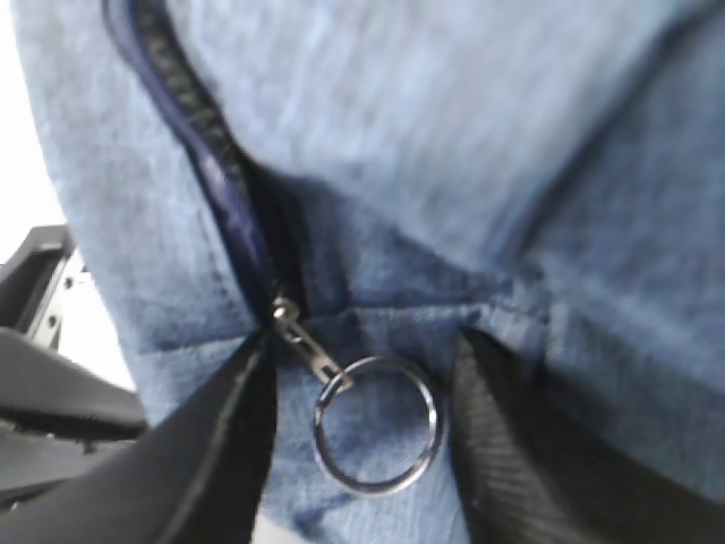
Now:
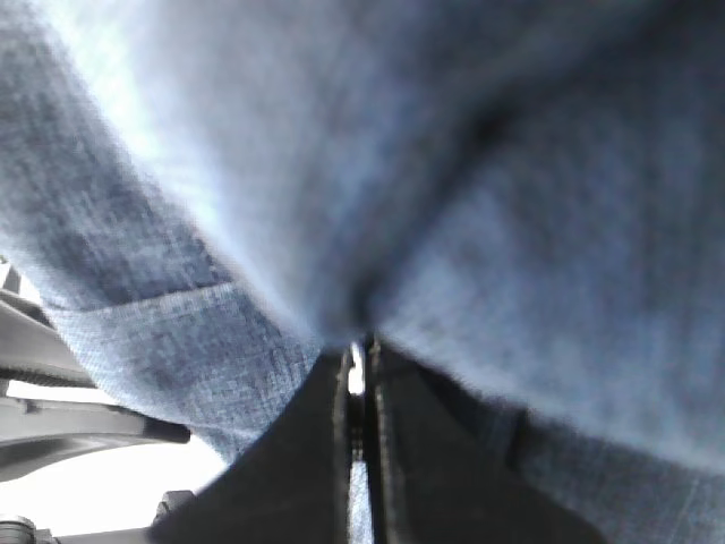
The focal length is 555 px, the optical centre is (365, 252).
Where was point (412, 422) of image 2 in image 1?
on the gripper
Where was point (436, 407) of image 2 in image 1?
on the gripper
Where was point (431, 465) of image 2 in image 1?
on the gripper
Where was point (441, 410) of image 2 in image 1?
on the gripper
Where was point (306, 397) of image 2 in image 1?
on the gripper
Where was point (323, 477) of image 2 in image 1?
on the gripper
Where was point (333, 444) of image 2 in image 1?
on the gripper
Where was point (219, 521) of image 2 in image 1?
on the gripper
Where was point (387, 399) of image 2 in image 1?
on the gripper
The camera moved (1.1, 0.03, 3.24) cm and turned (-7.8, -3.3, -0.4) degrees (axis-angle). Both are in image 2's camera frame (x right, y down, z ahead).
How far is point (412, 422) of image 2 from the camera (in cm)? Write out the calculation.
Same point in image 1: it moves with the camera, so can't triangulate
Depth: about 8.2 cm
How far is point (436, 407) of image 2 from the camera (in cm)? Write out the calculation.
Same point in image 1: it moves with the camera, so can't triangulate
Depth: about 8.7 cm
